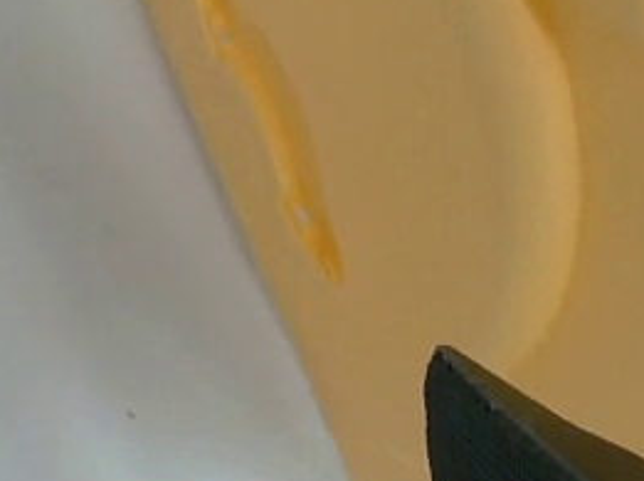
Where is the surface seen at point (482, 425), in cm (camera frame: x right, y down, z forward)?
(1.9, 2.3, 12.2)

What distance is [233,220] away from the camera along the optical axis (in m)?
0.484

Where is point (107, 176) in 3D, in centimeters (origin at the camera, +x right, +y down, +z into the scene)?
(-10.5, -3.1, 46.3)

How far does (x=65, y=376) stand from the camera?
0.432 m

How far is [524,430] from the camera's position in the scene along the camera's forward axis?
0.111 meters

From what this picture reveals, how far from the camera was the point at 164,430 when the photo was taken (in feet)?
1.456

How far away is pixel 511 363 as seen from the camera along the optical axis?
1.028 feet

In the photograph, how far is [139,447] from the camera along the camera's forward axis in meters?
0.437

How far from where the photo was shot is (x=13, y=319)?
429 millimetres

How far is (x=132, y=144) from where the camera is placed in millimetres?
472

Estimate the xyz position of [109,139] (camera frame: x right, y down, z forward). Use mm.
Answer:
(-105, -50, 469)

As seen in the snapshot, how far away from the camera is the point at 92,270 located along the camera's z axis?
0.449 meters

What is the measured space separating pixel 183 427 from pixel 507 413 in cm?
34.8
